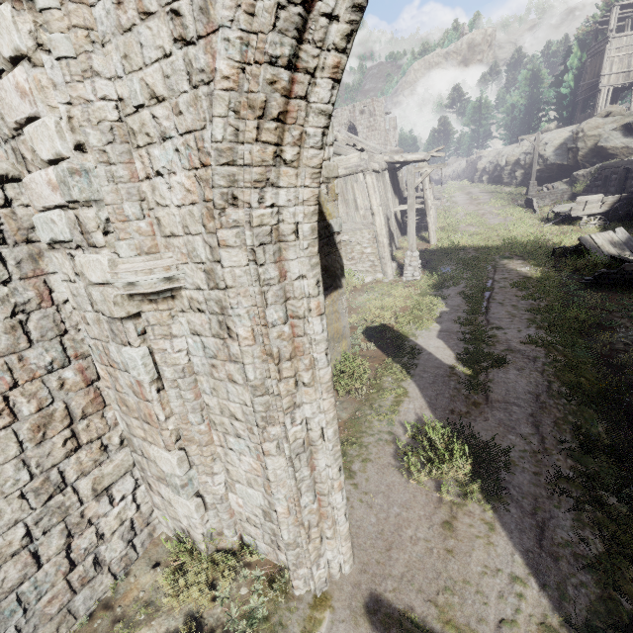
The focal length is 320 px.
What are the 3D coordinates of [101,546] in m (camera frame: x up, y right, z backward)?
(-3.61, -3.37, -4.96)

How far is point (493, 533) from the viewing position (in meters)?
4.81

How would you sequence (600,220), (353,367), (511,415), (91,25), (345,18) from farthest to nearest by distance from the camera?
(600,220) → (353,367) → (511,415) → (91,25) → (345,18)

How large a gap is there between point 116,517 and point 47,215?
4.68m

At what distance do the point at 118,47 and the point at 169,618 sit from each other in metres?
7.16

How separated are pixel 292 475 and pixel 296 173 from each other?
3.31 m

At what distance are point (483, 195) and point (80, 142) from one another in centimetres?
3387

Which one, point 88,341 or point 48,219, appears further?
point 88,341

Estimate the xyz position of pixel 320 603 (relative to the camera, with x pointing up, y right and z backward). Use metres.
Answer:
(-4.00, 0.06, -4.41)

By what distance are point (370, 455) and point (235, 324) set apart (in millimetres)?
4727

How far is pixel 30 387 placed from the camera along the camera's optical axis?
4055 millimetres

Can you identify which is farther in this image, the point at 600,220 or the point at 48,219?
the point at 600,220

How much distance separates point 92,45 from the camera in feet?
9.68

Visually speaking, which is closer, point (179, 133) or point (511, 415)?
point (179, 133)

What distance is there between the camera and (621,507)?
193 inches

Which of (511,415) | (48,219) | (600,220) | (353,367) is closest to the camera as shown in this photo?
(48,219)

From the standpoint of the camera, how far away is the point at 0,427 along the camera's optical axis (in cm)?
384

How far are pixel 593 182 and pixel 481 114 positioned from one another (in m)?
43.8

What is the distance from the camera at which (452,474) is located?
18.6 feet

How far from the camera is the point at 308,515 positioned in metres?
3.99

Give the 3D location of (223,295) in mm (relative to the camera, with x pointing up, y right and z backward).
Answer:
(232, -1019, -3449)

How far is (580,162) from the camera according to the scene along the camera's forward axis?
2622 cm

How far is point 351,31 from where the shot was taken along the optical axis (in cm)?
229
